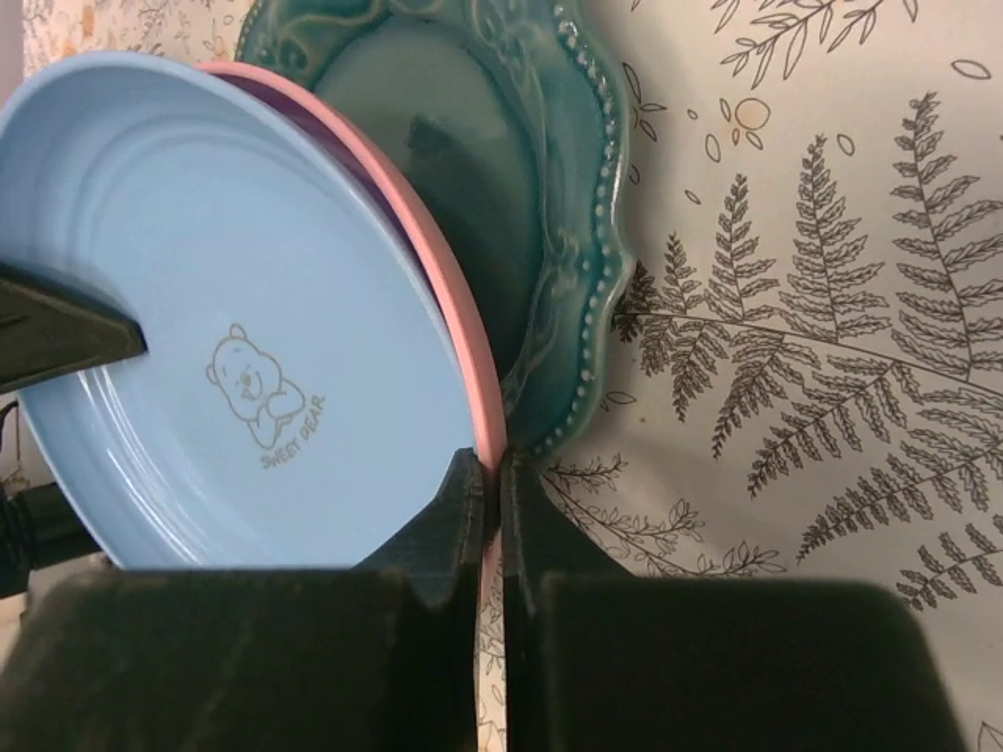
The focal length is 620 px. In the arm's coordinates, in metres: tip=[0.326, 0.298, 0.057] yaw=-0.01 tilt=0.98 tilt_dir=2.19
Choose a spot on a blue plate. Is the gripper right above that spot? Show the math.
Blue plate: at (290, 419)
Spot straight below the gripper: (548, 446)
Gap right in the image ≈ -0.081 m
Gap up in the image ≈ 0.000 m
Image right, in the arm's axes = (cos(yaw), sin(yaw)) = (cos(-0.01), sin(-0.01)) = (1.000, -0.010)
Image up, in the arm's axes = (-sin(yaw), cos(yaw)) = (0.010, 1.000)
Move = gap right · image right + gap up · image up = -0.081 · (1.000, -0.010) + 0.000 · (0.010, 1.000) = (-0.081, 0.001) m
Goal = tip + move = (0.326, 0.298) + (-0.081, 0.001) = (0.245, 0.299) m
Length of the move = √((-0.081)² + 0.001²) = 0.081 m
Lined up (within 0.02 m)? 0.081 ≥ 0.02, so no
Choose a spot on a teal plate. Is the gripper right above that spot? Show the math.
Teal plate: at (492, 101)
Spot straight below the gripper: (548, 446)
Gap right in the image ≈ -0.028 m
Gap up in the image ≈ 0.095 m
Image right, in the arm's axes = (cos(yaw), sin(yaw)) = (cos(-0.01), sin(-0.01)) = (1.000, -0.010)
Image up, in the arm's axes = (-sin(yaw), cos(yaw)) = (0.010, 1.000)
Move = gap right · image right + gap up · image up = -0.028 · (1.000, -0.010) + 0.095 · (0.010, 1.000) = (-0.027, 0.095) m
Goal = tip + move = (0.326, 0.298) + (-0.027, 0.095) = (0.299, 0.393) m
Length of the move = √((-0.027)² + 0.095²) = 0.099 m
Lined up (within 0.02 m)? 0.099 ≥ 0.02, so no
